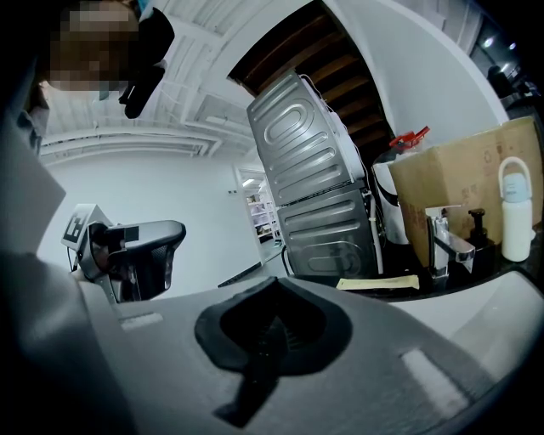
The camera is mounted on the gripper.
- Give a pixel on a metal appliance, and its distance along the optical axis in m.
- (323, 186), 0.61 meters
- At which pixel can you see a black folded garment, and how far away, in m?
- black folded garment not found
